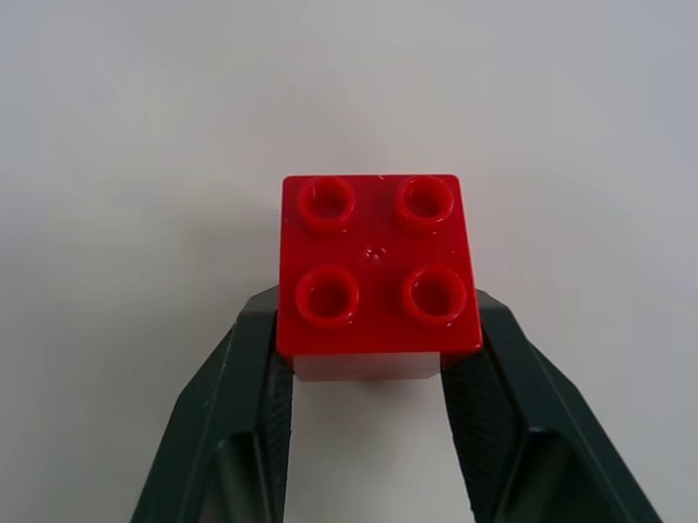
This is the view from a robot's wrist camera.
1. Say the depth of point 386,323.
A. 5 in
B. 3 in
B.
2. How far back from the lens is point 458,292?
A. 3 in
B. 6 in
A.
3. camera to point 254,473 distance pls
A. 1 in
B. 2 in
B.
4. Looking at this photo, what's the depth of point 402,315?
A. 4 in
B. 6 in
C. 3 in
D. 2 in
C.
